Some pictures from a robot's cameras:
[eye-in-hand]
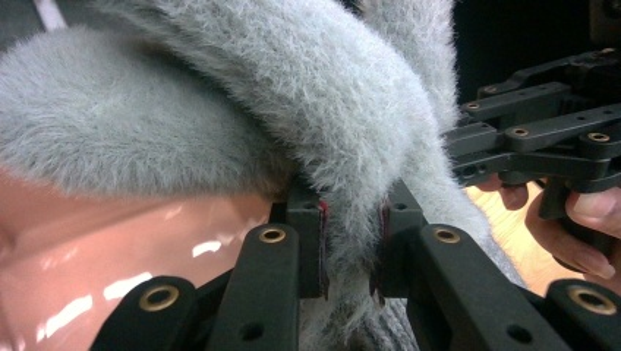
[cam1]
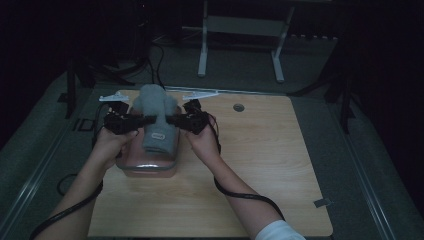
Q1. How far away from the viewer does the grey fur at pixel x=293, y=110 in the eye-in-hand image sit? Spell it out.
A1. Eight centimetres

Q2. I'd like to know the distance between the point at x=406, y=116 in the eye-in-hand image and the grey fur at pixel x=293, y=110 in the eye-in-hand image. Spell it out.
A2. Three centimetres

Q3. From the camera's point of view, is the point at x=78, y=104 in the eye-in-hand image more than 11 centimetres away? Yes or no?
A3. No

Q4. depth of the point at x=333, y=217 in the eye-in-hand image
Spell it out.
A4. Eight centimetres

